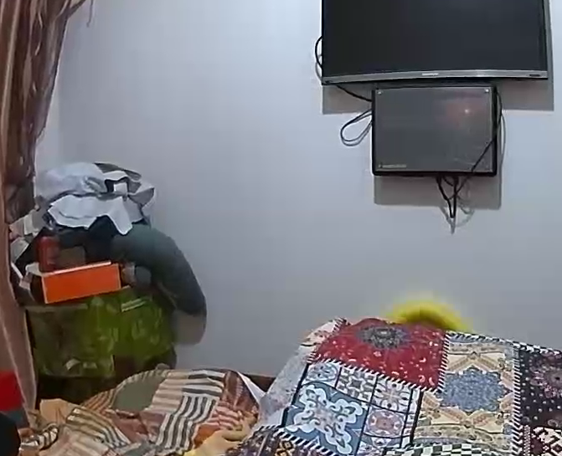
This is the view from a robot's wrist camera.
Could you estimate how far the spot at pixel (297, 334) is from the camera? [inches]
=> 74.1
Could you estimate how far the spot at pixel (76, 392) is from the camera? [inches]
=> 71.4
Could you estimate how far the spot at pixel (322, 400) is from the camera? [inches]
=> 32.1
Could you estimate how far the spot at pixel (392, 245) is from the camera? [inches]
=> 66.9
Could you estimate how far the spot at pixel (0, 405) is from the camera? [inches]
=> 46.8
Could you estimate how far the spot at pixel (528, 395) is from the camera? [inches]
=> 30.9
